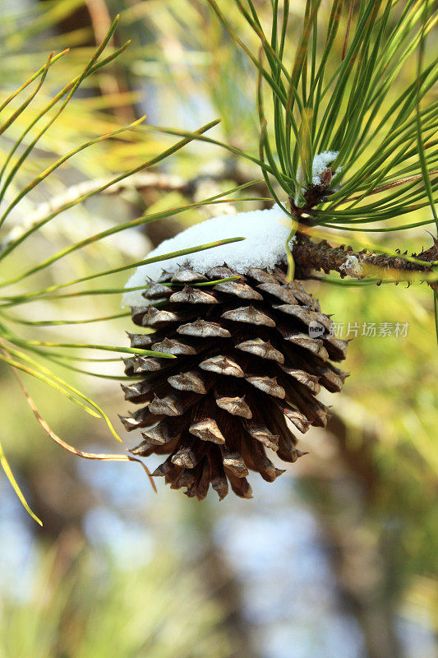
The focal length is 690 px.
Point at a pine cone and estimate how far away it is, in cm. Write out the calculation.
Location: (228, 376)
Edge pixels: (178, 488), (277, 269)
Size in the image = sqrt((277 - 178)^2 + (488 - 269)^2) = 240 px
True size: about 8.5 cm
Distance from the camera = focal length * true size / size in the image = 690 * 8.5 / 240 = 24.4 cm
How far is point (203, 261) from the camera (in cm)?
25.2
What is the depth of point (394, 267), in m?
0.225
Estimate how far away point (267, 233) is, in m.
0.255
